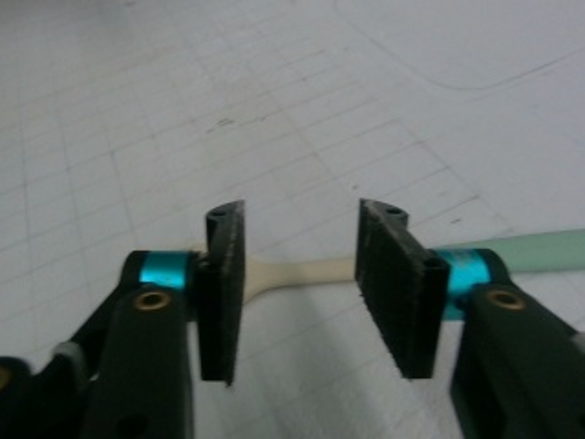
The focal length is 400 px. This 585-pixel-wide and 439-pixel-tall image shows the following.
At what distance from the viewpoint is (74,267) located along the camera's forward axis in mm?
167

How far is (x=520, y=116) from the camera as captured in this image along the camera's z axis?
0.205 m

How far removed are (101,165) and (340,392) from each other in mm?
163

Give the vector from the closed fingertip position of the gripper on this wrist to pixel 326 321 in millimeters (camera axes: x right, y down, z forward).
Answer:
(12, 31, 34)

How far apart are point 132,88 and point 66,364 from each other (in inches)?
8.90

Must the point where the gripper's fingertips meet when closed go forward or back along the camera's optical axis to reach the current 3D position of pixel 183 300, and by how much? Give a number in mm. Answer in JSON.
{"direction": "back", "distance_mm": 46}

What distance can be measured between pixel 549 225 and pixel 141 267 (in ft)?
0.523

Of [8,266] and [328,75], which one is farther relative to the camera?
[328,75]

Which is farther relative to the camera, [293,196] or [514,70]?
[514,70]

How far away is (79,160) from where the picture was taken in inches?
8.20

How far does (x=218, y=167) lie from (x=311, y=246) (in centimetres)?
6.6

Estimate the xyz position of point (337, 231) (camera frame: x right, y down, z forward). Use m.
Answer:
(0.019, 0.005, 0.170)

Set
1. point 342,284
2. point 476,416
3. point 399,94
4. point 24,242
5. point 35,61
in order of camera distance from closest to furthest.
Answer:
point 476,416
point 342,284
point 24,242
point 399,94
point 35,61

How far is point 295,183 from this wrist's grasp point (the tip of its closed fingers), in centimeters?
7.8

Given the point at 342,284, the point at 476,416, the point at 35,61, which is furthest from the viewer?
the point at 35,61

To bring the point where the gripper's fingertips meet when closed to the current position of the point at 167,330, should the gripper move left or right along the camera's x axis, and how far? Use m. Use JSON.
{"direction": "left", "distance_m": 0.019}

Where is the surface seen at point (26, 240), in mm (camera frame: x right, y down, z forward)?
(-126, 10, 177)

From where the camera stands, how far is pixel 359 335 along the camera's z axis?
14.3 cm

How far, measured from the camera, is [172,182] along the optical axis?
193 mm

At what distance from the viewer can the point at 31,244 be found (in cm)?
17.6

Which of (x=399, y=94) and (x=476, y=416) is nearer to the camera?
(x=476, y=416)

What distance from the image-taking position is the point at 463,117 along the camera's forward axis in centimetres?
20.7

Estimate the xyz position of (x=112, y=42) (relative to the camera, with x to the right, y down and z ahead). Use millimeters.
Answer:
(-133, -130, 281)

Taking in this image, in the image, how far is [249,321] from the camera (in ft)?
0.486

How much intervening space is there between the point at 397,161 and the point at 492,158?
4.2cm

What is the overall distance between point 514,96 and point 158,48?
224mm

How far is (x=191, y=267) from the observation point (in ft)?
0.250
